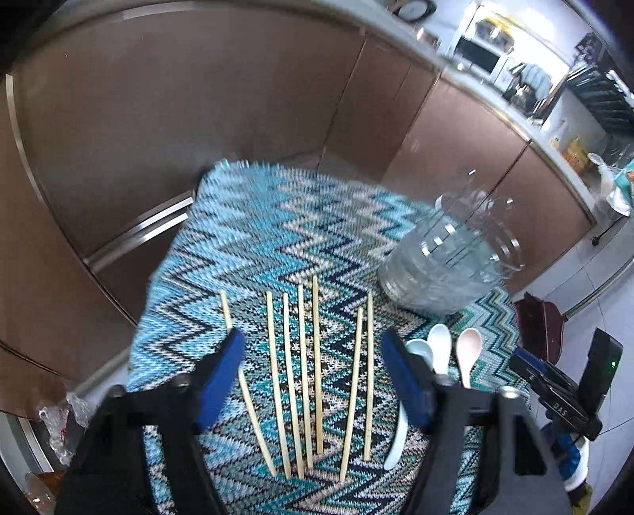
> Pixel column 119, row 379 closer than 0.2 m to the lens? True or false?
False.
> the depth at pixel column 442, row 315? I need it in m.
0.306
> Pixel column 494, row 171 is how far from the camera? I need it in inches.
28.8
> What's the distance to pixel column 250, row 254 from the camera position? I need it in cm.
28.0
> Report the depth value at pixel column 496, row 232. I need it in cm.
23.2
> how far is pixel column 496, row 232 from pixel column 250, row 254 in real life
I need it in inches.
11.8
